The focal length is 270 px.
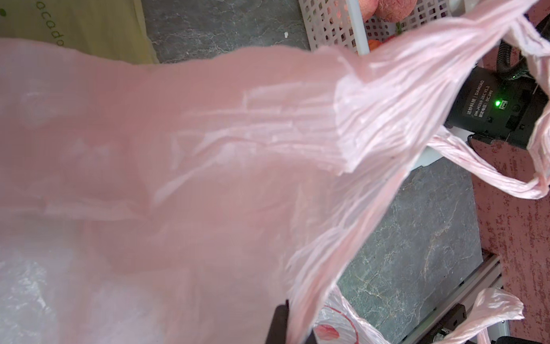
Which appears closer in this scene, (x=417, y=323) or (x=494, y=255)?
(x=417, y=323)

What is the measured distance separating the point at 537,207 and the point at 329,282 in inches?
27.57

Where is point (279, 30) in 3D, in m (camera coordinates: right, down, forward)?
(0.005, -0.156, 0.312)

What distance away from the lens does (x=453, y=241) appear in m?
0.510

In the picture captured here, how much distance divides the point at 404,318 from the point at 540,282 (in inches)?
15.86

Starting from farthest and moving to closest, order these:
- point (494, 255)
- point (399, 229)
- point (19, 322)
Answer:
point (494, 255) → point (399, 229) → point (19, 322)

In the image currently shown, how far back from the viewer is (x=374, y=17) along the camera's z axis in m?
0.399

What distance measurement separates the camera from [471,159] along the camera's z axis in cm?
18.0

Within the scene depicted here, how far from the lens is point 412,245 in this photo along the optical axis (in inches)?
17.10

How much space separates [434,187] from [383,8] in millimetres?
304

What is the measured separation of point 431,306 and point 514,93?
1.246 feet

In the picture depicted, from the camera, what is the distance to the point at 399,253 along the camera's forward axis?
41.5 cm

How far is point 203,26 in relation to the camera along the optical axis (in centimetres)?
26.5

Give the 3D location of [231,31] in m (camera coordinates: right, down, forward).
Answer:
(-0.045, -0.137, 0.280)

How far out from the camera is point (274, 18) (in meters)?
0.308

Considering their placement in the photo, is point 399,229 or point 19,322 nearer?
point 19,322

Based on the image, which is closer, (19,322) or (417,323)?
(19,322)

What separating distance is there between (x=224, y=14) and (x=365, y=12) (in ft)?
0.547

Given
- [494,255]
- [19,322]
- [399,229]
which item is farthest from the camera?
[494,255]

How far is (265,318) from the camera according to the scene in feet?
0.507

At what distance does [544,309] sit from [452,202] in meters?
0.327

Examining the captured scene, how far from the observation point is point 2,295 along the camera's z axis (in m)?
0.151

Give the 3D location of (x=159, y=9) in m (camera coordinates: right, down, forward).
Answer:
(-0.103, -0.137, 0.245)
